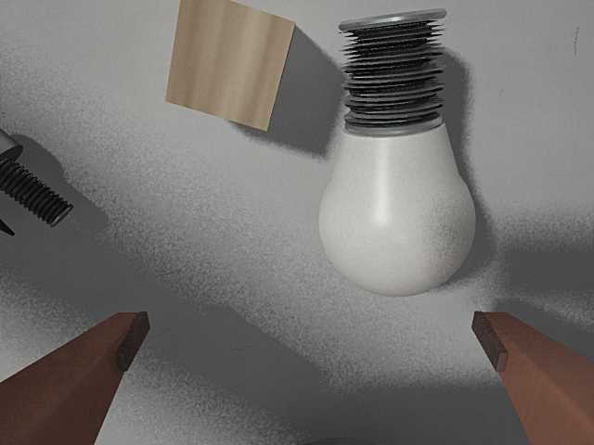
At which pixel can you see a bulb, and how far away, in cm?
(395, 164), 9.5 cm

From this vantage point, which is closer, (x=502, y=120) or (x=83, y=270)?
(x=502, y=120)

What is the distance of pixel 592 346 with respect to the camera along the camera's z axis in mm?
166

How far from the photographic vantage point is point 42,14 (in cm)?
11.4

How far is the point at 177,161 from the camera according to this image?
13.2cm

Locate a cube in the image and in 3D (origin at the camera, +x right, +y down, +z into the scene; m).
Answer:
(228, 60), at (-0.016, -0.038, 0.095)

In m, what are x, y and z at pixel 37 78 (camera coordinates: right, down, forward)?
(-0.079, -0.044, 0.121)

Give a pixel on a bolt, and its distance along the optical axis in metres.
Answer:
(28, 185), 0.124 metres

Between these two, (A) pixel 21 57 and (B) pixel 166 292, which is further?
(B) pixel 166 292

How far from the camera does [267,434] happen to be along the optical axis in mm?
188

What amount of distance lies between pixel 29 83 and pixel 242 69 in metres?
0.074

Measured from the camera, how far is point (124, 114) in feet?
0.413

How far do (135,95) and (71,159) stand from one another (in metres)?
0.032

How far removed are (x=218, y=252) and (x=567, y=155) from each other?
0.123 meters

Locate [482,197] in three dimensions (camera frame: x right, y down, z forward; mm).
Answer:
(64, -8, 138)

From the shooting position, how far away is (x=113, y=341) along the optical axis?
105 millimetres

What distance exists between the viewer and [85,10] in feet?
0.373

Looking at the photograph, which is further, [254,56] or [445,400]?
[445,400]

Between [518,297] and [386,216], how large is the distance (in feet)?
0.302

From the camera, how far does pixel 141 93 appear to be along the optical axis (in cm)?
12.3
